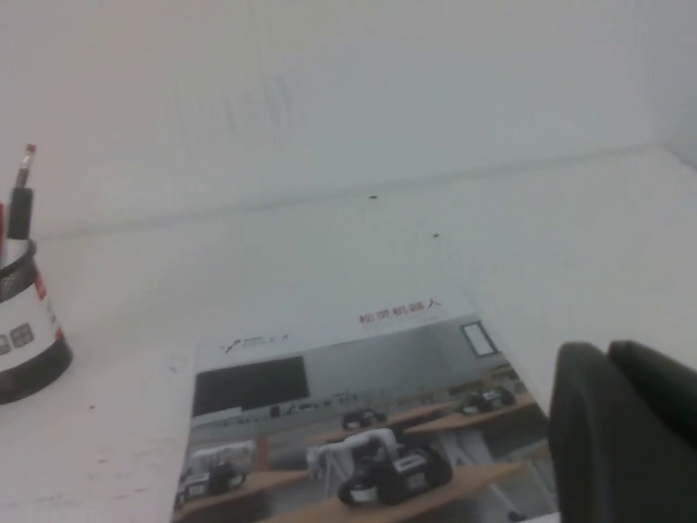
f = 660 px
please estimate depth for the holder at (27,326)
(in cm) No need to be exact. about 50 centimeters
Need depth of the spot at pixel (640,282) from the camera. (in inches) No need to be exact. about 20 inches
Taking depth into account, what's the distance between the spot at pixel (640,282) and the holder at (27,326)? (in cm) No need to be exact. about 47 centimeters
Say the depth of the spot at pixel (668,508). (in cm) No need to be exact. about 6 centimeters
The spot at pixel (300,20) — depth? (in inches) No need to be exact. about 27 inches
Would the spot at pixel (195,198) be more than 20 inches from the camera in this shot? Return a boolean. true
